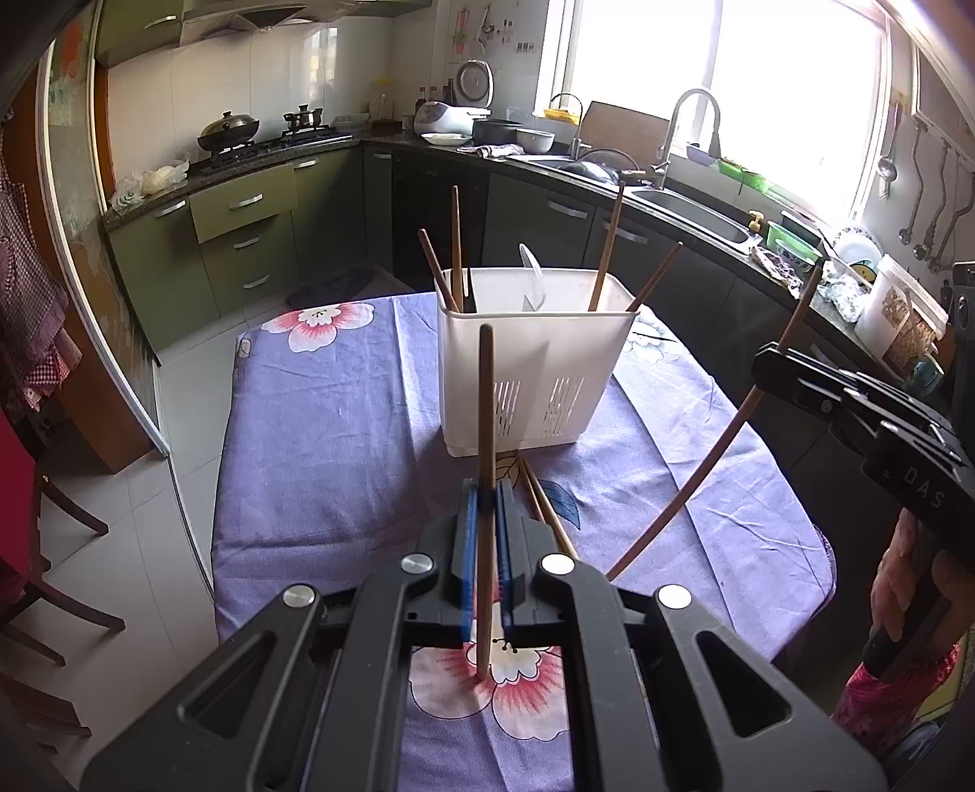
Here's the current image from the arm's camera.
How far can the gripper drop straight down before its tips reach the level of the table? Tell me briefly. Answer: The tips are 0.162m up.
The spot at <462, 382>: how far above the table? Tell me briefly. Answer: It's 0.098m up.
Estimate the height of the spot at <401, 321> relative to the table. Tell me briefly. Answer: Its height is 0.000m.
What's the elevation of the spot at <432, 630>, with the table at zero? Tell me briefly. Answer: Its height is 0.198m.
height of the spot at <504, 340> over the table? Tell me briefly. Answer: Its height is 0.135m.
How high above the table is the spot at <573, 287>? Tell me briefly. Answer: Its height is 0.143m.
